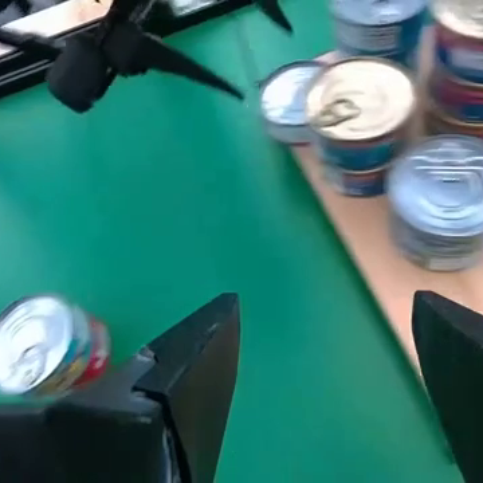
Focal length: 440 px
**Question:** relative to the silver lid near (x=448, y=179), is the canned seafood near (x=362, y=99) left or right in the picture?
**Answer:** Left

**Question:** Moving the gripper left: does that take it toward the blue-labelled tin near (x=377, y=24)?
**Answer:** No

